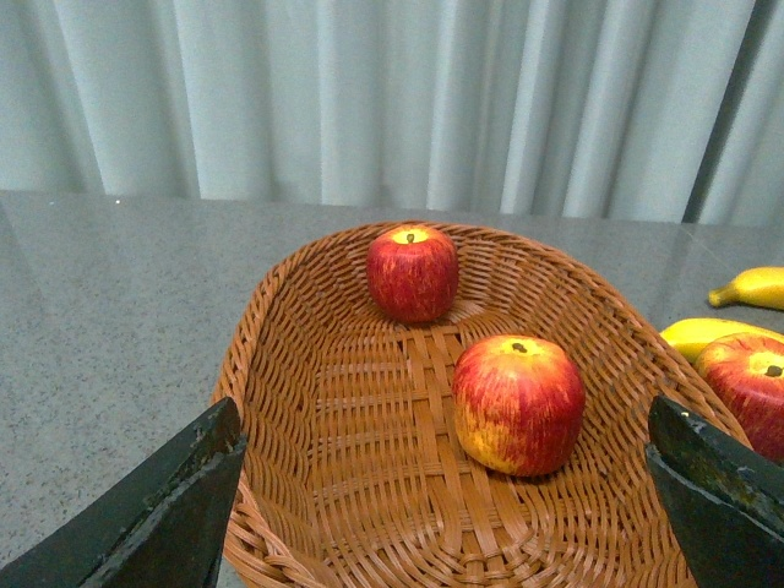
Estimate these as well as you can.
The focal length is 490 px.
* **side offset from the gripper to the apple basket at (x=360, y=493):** Left 2.4 cm
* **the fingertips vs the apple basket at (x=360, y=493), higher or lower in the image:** Higher
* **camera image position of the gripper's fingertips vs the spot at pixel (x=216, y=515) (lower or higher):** Higher
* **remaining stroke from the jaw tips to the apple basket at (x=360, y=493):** 8.6 cm
